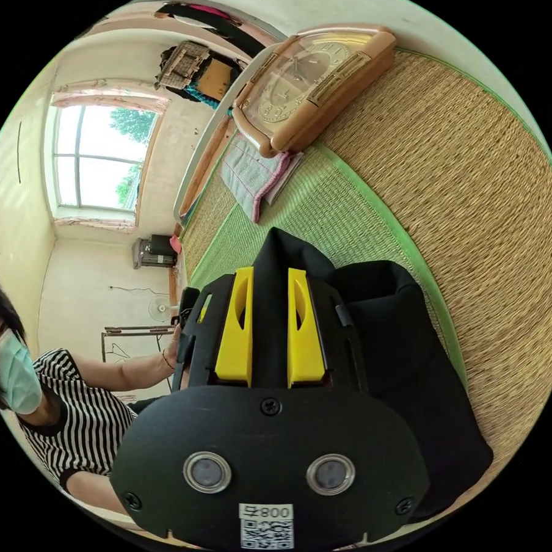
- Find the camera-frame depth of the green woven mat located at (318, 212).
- 0.36 m
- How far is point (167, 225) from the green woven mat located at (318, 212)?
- 4.94 m
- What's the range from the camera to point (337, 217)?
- 0.32 m
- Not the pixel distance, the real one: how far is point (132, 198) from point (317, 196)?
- 4.99 m
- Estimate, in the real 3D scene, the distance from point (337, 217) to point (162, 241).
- 5.07 m
